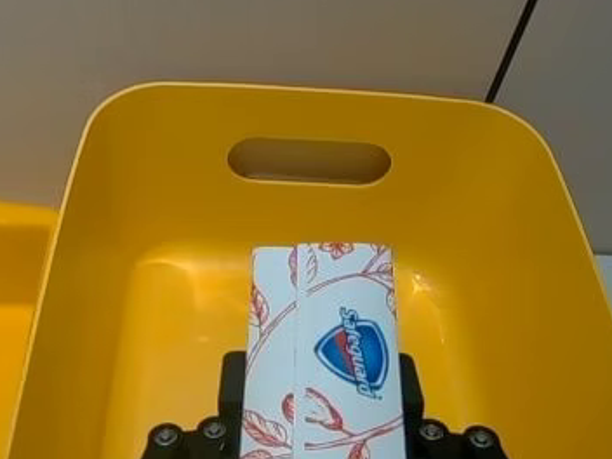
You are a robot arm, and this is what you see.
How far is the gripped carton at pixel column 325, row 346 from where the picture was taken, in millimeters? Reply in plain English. The gripped carton at pixel column 325, row 346 has a depth from the camera of 150 millimeters.
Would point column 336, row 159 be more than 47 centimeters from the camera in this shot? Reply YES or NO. NO
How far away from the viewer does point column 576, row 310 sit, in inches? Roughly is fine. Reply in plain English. The distance between the lens and point column 576, row 310 is 11 inches.
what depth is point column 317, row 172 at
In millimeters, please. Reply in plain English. The camera sees point column 317, row 172 at a depth of 356 millimeters.
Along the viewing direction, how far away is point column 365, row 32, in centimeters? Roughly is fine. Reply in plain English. Looking through the camera, point column 365, row 32 is about 29 centimeters away.
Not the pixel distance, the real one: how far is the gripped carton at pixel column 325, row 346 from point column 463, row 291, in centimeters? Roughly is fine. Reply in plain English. Measured in 3D, the distance from the gripped carton at pixel column 325, row 346 to point column 463, row 291 is 24 centimeters.
